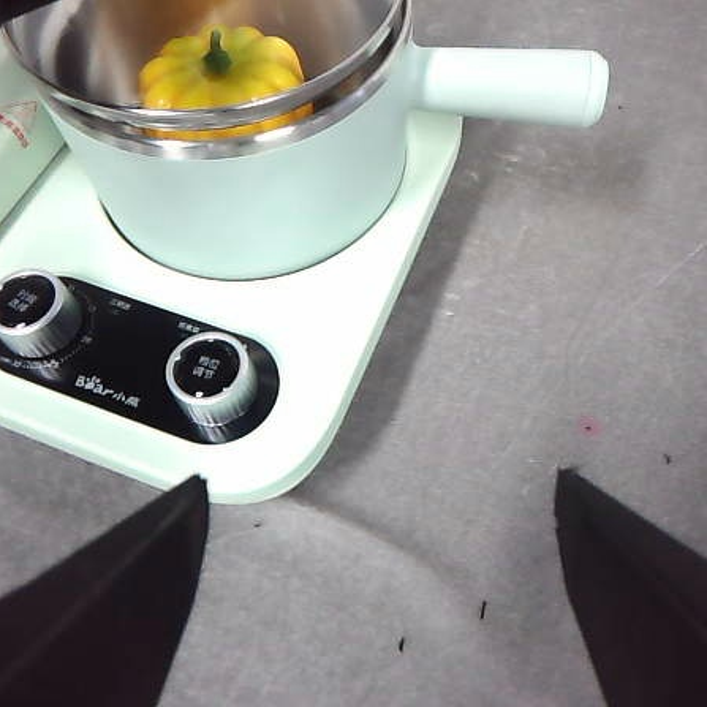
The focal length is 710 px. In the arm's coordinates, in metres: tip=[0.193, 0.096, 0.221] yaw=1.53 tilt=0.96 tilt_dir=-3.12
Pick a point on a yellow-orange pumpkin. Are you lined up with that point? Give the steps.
Yellow-orange pumpkin: at (222, 70)
Spot straight below the gripper: (420, 675)
Gap right in the image ≈ -0.079 m
Gap up in the image ≈ 0.229 m
Image right, in the arm's axes = (cos(yaw), sin(yaw)) = (cos(1.53), sin(1.53)) = (0.041, 0.999)
Image up, in the arm's axes = (-sin(yaw), cos(yaw)) = (-0.999, 0.041)
Move = gap right × image right + gap up × image up = -0.079 × (0.041, 0.999) + 0.229 × (-0.999, 0.041) = (-0.232, -0.070) m
Goal = tip + move = (0.193, 0.096) + (-0.232, -0.070) = (-0.039, 0.026) m
Distance to move = √((-0.232)² + (-0.070)²) = 0.242 m
Lined up (within 0.02 m)? 0.242 ≥ 0.02, so no
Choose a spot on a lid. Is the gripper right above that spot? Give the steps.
Lid: at (389, 3)
Spot straight below the gripper: (420, 675)
Gap right in the image ≈ -0.002 m
Gap up in the image ≈ 0.231 m
Image right, in the arm's axes = (cos(yaw), sin(yaw)) = (cos(1.53), sin(1.53)) = (0.041, 0.999)
Image up, in the arm's axes = (-sin(yaw), cos(yaw)) = (-0.999, 0.041)
Move = gap right × image right + gap up × image up = -0.002 × (0.041, 0.999) + 0.231 × (-0.999, 0.041) = (-0.231, 0.007) m
Goal = tip + move = (0.193, 0.096) + (-0.231, 0.007) = (-0.038, 0.103) m
Distance to move = √((-0.231)² + 0.007²) = 0.231 m
Lined up (within 0.02 m)? 0.231 ≥ 0.02, so no
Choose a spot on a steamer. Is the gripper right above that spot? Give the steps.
Steamer: at (261, 185)
Spot straight below the gripper: (420, 675)
Gap right in the image ≈ -0.053 m
Gap up in the image ≈ 0.153 m
Image right, in the arm's axes = (cos(yaw), sin(yaw)) = (cos(1.53), sin(1.53)) = (0.041, 0.999)
Image up, in the arm's axes = (-sin(yaw), cos(yaw)) = (-0.999, 0.041)
Move = gap right × image right + gap up × image up = -0.053 × (0.041, 0.999) + 0.153 × (-0.999, 0.041) = (-0.155, -0.047) m
Goal = tip + move = (0.193, 0.096) + (-0.155, -0.047) = (0.038, 0.049) m
Distance to move = √((-0.155)² + (-0.047)²) = 0.162 m
Lined up (within 0.02 m)? 0.162 ≥ 0.02, so no
